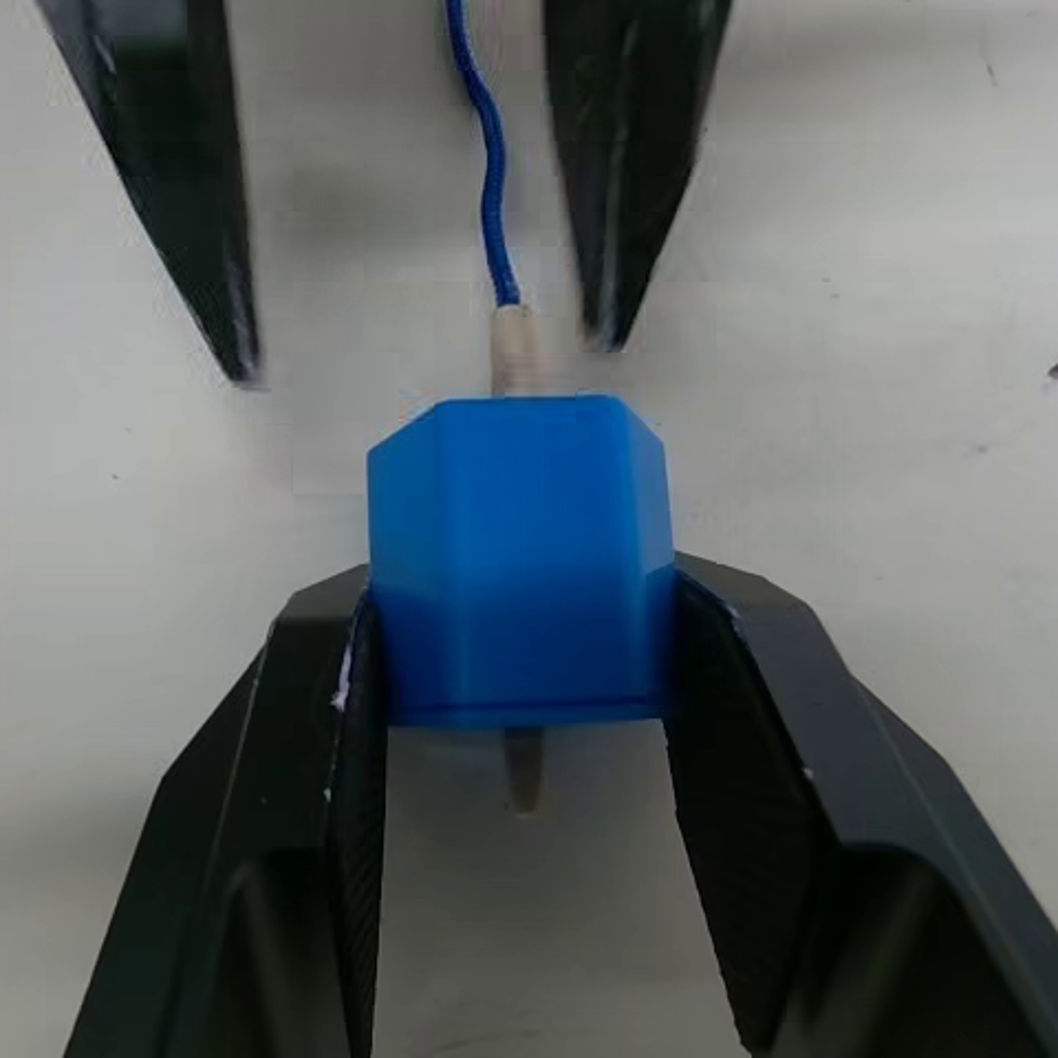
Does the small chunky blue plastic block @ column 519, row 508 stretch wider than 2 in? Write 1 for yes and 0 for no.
0

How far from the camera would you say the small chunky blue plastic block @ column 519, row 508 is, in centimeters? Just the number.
7.9

